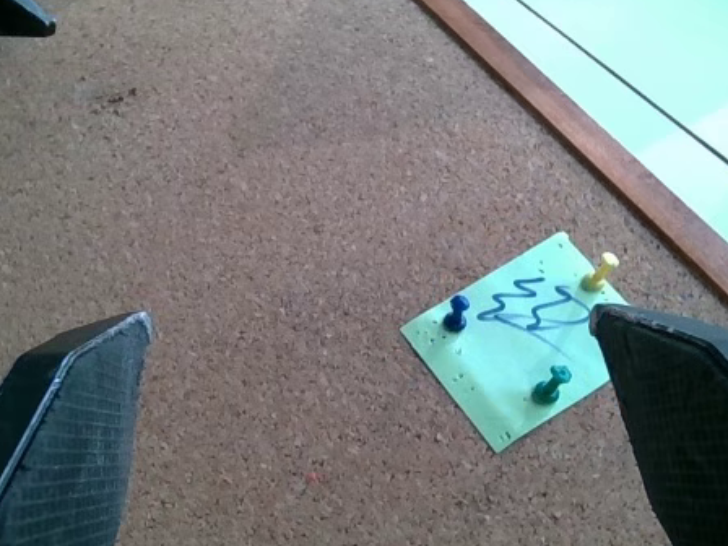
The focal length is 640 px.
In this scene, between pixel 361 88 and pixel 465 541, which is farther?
pixel 361 88

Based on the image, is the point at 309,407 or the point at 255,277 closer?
the point at 309,407

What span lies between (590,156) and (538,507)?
0.146m

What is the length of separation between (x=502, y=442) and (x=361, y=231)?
9.2 cm

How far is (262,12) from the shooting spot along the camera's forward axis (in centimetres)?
31.3

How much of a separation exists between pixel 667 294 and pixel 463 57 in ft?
0.462

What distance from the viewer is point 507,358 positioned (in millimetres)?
218

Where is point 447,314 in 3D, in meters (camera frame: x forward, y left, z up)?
(0.225, -0.029, -0.015)

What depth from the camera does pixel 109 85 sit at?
28.1cm

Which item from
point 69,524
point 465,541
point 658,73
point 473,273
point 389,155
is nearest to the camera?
point 69,524

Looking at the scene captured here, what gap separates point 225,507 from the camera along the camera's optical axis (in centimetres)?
18.5

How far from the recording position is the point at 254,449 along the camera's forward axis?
19.6 cm

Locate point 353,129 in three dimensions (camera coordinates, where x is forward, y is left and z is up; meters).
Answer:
(0.273, 0.005, 0.061)

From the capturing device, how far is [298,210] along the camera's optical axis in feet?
0.813

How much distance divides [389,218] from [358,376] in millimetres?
67

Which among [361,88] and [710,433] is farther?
[361,88]

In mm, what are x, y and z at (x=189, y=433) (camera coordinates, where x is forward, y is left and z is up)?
(197, 55, -51)

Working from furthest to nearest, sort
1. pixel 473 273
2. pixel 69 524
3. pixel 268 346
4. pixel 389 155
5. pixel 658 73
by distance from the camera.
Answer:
pixel 658 73, pixel 389 155, pixel 473 273, pixel 268 346, pixel 69 524

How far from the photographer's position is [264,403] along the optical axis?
20.4cm

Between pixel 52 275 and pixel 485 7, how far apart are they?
24.8 centimetres

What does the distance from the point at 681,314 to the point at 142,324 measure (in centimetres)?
19.9

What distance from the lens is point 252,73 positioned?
0.289 meters

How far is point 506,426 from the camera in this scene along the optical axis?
20.4 cm
